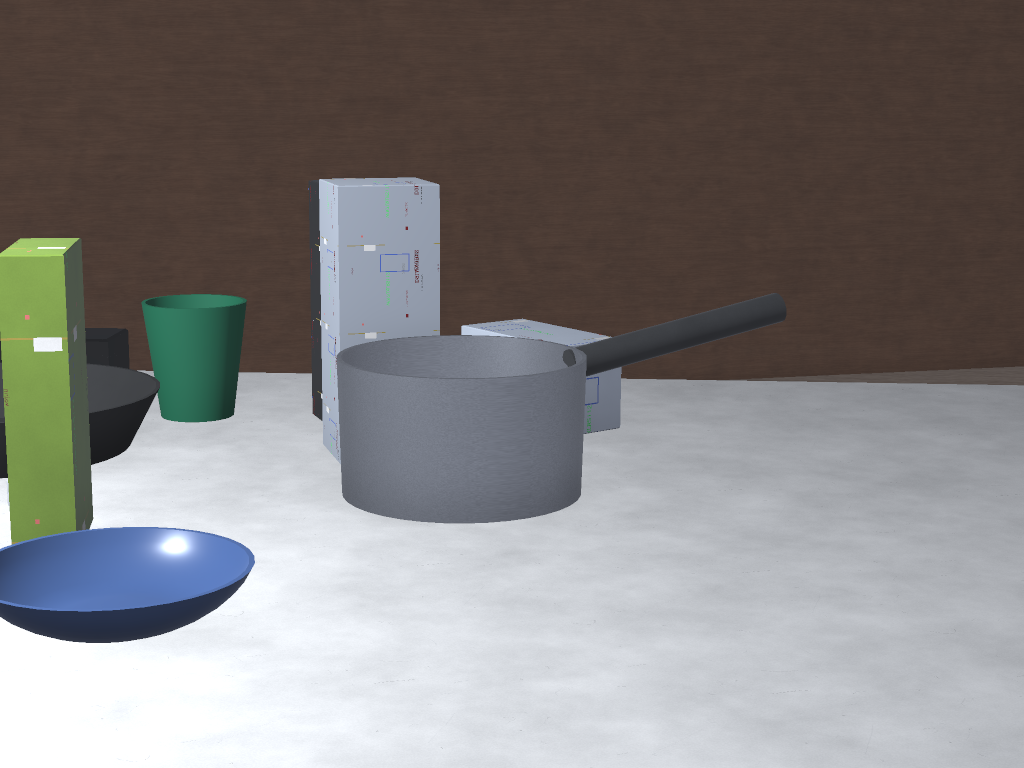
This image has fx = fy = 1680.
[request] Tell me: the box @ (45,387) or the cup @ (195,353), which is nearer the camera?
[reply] the box
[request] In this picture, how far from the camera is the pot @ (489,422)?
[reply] 106.5 centimeters
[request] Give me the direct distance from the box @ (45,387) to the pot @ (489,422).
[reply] 27.4 centimeters
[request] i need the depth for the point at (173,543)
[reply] 94.6 centimeters
